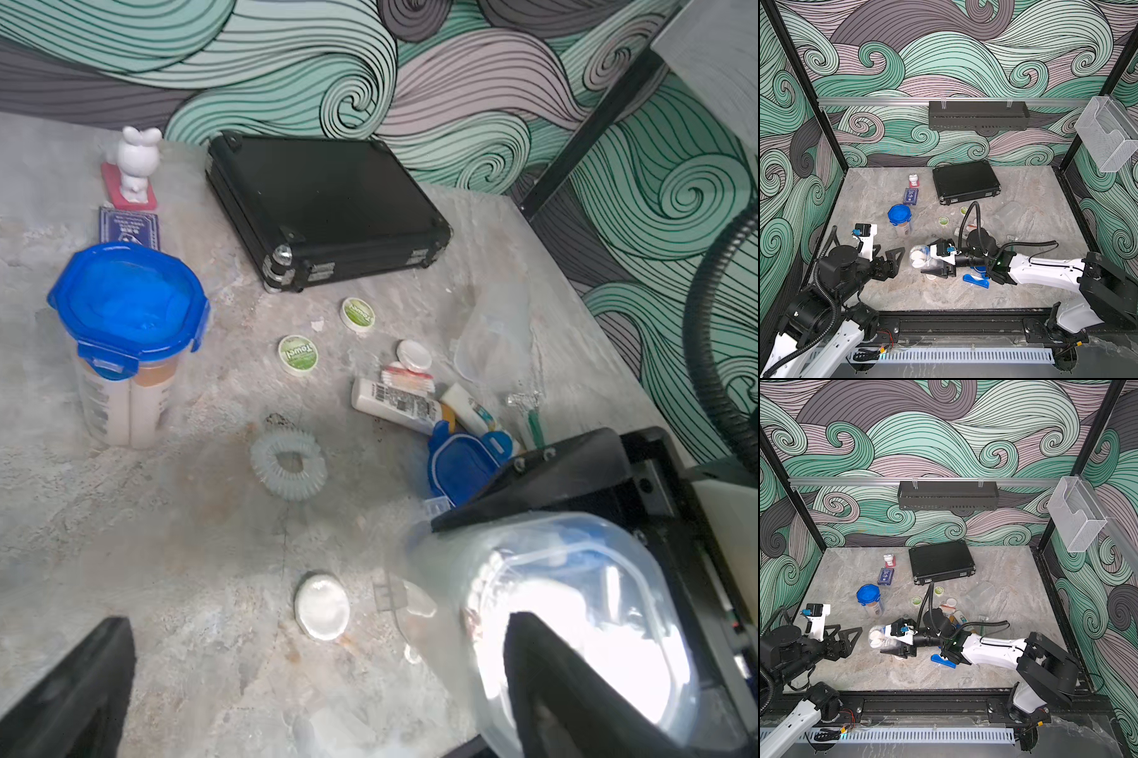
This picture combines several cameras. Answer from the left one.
Where does the small tube at [468, 410] sit laterally compared with the fingertips?
It's 17.5 cm right.
what depth is the white bottle at [396, 401] at
It's 45.4 cm away.
Tell me whether the jaws would still fall short of the blue lid at [462, 459] once pushed 73 cm along their axis. Answer yes or no.
No
Exercise: find the lateral displacement from the fingertips to the blue lid at [462, 459].
Something like 15.1 cm right.
How far is the white cap at [322, 604] from the end of the gripper fingers?
Around 27.7 cm to the white cap at [322, 604].
